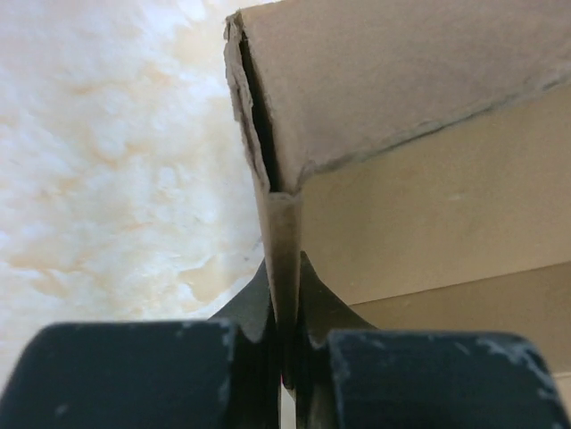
[request] what is distance of pixel (94,32) to the camera
Options: 108.0 cm | 26.1 cm | 53.1 cm | 12.8 cm
[reply] 26.1 cm
[request] Given 60 cm, is pixel (185,108) nearer the camera than that?
Options: No | Yes
[reply] Yes
[request] From where the camera is, is pixel (416,108) the more distant one compared to pixel (37,17)?
Options: Yes | No
[reply] No
[request] depth from camera for pixel (199,113)
Options: 39.7 cm | 25.6 cm
[reply] 25.6 cm
